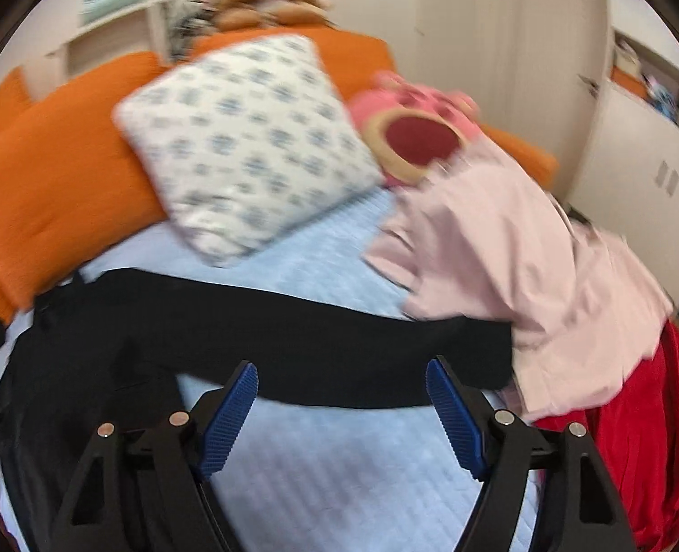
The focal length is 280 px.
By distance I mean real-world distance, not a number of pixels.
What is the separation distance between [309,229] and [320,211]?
0.121 ft

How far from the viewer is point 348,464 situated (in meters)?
0.19

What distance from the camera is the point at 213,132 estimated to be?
0.32m

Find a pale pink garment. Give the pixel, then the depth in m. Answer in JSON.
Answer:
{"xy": [524, 275], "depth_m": 0.224}

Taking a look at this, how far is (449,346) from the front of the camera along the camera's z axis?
247mm

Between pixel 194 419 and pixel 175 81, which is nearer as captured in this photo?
pixel 194 419

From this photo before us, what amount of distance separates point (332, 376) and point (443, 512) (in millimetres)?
164

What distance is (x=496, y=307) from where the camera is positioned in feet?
0.78

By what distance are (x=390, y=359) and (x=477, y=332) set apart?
9.2 cm

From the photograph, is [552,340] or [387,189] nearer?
[552,340]

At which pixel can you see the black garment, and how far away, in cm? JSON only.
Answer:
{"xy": [297, 338], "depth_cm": 28.1}

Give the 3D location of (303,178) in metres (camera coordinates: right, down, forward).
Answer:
(-0.053, -0.145, 0.389)

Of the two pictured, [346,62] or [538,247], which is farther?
[346,62]

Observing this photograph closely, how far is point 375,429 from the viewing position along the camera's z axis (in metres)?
0.21

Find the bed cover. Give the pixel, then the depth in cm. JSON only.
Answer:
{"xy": [334, 474], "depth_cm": 18.5}

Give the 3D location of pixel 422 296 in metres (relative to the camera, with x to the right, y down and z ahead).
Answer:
(0.094, 0.023, 0.301)

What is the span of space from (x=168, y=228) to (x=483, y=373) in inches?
22.75

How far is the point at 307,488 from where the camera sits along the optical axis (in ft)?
0.58

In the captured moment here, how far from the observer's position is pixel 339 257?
393mm

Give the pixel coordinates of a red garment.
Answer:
[650,428]

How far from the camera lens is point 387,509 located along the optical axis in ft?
0.52
